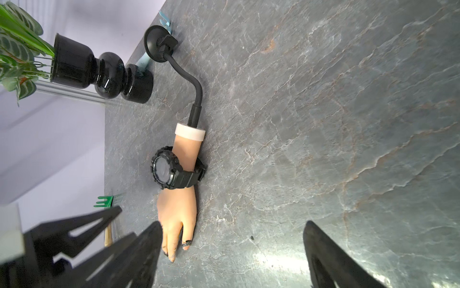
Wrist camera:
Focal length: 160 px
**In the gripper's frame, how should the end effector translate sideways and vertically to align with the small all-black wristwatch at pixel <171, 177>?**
Left 8.9 cm, down 6.3 cm

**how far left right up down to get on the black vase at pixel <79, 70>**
Left 32.3 cm, up 5.9 cm

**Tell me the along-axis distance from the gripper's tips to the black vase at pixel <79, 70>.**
29.8 cm

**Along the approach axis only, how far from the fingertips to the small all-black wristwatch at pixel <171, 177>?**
12.6 cm

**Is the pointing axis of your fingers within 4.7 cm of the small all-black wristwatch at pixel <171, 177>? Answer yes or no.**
No

